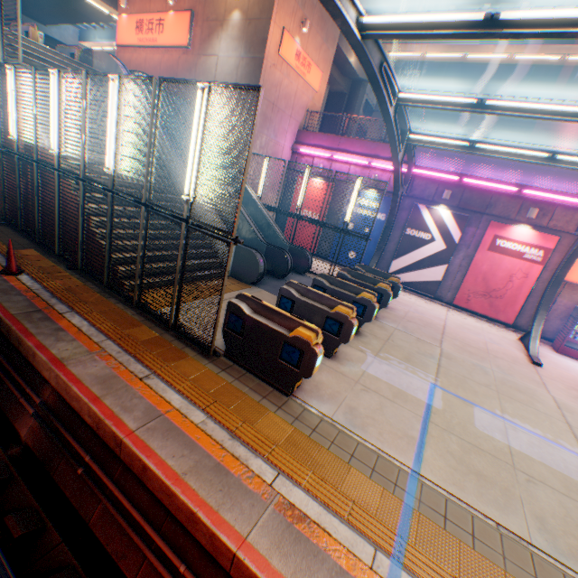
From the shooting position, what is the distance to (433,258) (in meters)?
15.0

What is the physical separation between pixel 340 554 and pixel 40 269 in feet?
30.0

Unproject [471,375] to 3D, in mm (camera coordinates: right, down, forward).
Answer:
(5201, 2453, 8219)

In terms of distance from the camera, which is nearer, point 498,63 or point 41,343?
point 41,343

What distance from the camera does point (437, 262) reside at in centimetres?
1493

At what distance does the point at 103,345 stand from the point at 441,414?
691cm

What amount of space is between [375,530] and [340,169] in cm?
1674

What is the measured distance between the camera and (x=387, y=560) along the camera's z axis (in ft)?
10.7

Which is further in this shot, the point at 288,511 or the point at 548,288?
the point at 548,288

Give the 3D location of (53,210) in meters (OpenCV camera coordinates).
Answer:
(-6.81, -2.26, 8.36)

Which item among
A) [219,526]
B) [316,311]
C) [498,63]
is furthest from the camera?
[498,63]

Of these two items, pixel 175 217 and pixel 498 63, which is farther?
pixel 498 63

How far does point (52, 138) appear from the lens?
7.50 metres

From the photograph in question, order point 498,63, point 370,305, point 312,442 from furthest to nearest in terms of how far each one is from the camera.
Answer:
point 498,63
point 370,305
point 312,442

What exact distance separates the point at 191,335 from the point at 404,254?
506 inches

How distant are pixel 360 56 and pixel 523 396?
30.9 ft

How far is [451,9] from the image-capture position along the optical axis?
53.0 ft

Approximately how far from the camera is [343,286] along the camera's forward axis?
29.3 feet

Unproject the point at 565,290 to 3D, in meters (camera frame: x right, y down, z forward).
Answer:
(12.17, 0.06, 12.70)

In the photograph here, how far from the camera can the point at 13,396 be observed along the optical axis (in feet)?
16.9

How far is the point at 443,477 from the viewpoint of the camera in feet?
14.9

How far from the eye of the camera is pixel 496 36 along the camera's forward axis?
480 centimetres

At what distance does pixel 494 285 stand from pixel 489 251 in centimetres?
167
